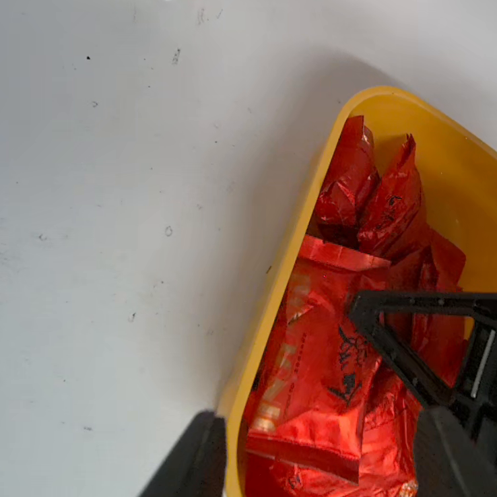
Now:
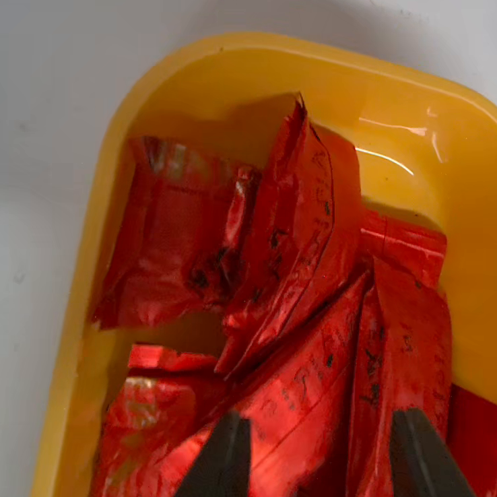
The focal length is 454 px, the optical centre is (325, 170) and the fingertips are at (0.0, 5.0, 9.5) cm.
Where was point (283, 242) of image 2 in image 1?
[397, 203]
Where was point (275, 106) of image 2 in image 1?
[396, 139]
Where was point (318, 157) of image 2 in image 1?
[416, 170]
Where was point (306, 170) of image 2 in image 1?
[412, 171]
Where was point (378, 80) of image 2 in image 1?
[456, 135]
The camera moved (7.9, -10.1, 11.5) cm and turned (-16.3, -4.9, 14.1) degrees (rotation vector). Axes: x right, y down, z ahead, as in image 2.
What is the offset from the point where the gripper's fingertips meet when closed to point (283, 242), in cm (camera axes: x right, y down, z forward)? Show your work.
Same point in image 1: (397, 203)
Lens distortion: small
With the camera's turn undone = (397, 203) rotated by (16.3, 4.9, -14.1) degrees = (430, 48)
Disparity in y = 48 − 242 = -194 px
Pixels from centre = 48 − 170 = -122 px
Depth = (focal length × move down − pixels from centre × move ahead) / disparity = (454 × (-10.1) − (-122) × 11.5) / (-194) = (-4585.4 − (-1403)) / (-194) = -3182.4 / (-194) = 16.4 cm
Right of the camera ≈ -1.5 cm
Down from the camera ≈ 2.4 cm
Offset = (right, down, depth) − fingertips = (-1.5, 2.4, 16.4) − (0.0, 5.0, 9.5) = (-1.5, -2.6, 6.9) cm
Is that point where the fingertips would close? no
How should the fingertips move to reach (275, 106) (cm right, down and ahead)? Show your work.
Same point in image 1: (396, 139)
Lens distortion: small
With the camera's turn undone = (396, 139) rotated by (16.3, 4.9, -14.1) degrees = (415, -21)
Disparity in x = 415 − 275 = 140 px
Pixels from centre = 415 − 325 = 90 px
Depth = (focal length × move right − pixels from centre × move ahead) / disparity = (454 × 7.9 − 90 × 11.5) / 140 = (3586.6 − 1035) / 140 = 2551.6 / 140 = 18.2 cm
Right of the camera ≈ -2.0 cm
Down from the camera ≈ -2.4 cm
Offset = (right, down, depth) − fingertips = (-2.0, -2.4, 18.2) − (0.0, 5.0, 9.5) = (-2.0, -7.4, 8.7) cm
Is that point where the fingertips would close? no
